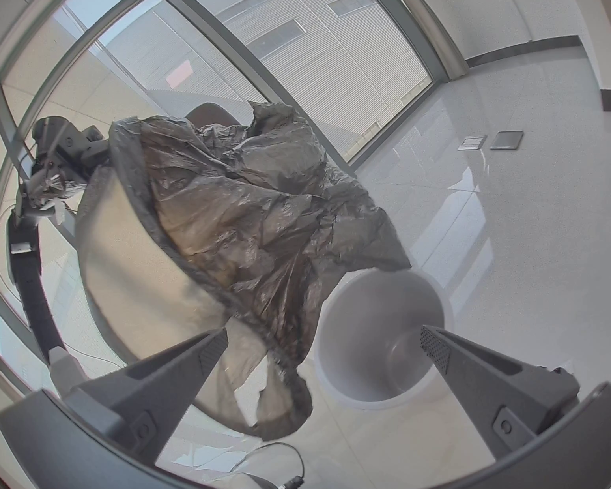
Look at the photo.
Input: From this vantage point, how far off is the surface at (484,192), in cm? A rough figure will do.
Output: That's 49 cm.
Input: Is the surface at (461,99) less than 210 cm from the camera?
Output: Yep
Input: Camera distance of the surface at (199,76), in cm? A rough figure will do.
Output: It's 94 cm away.
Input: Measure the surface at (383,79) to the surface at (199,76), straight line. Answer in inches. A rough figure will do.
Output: 54 in
